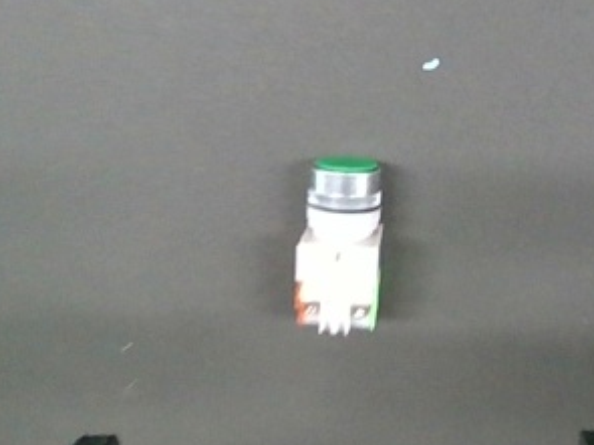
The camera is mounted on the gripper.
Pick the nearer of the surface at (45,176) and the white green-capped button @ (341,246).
the white green-capped button @ (341,246)

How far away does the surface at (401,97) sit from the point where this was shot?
~30.3 cm

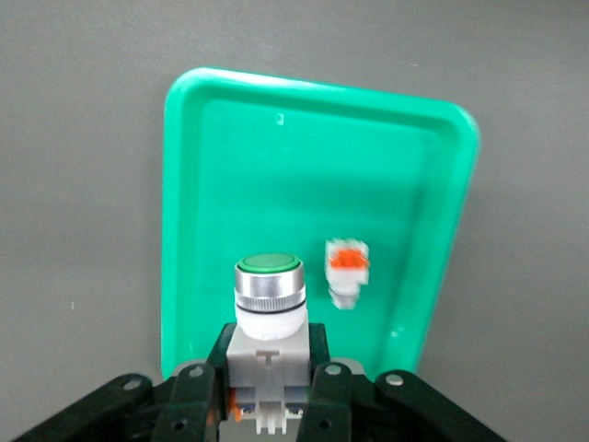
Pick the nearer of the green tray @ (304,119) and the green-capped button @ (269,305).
the green-capped button

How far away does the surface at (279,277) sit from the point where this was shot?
~13.8 cm

